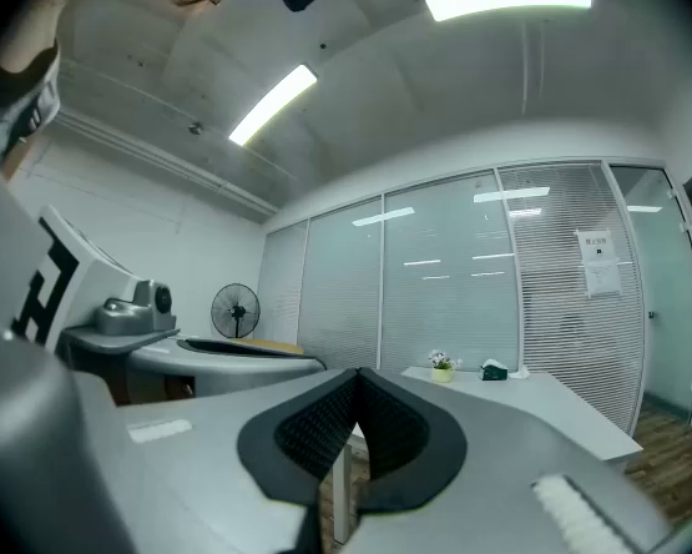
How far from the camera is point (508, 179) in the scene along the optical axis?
1137 mm

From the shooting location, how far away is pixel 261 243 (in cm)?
317.5

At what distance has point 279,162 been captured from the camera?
9.375 ft

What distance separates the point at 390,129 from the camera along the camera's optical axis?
197.3 centimetres

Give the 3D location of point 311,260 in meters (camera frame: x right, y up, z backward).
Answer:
(-0.434, 0.209, -2.316)

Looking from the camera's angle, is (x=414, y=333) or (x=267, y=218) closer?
(x=414, y=333)

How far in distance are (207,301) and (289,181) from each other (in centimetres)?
236.1

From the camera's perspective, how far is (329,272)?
2084mm

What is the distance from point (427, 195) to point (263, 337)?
110.49 inches

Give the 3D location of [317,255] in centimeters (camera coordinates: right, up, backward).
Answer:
(-34.9, 26.5, -226.6)

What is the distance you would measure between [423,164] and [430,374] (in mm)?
1895

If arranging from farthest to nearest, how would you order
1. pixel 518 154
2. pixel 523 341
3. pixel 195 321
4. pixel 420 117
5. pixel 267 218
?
pixel 267 218
pixel 195 321
pixel 420 117
pixel 518 154
pixel 523 341

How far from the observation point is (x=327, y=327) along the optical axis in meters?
1.961

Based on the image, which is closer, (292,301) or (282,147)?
(292,301)

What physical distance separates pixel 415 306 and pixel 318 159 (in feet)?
8.734

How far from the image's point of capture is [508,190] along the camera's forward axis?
3.712 ft

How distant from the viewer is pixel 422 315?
1409 millimetres

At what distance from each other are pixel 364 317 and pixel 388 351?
1.232ft

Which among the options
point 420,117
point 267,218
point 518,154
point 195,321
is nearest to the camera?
point 518,154

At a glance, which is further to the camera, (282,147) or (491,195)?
(282,147)

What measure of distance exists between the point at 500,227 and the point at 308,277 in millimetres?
2023

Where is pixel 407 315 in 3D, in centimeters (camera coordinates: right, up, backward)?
(50.2, -31.5, -148.3)

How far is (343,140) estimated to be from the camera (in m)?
2.442
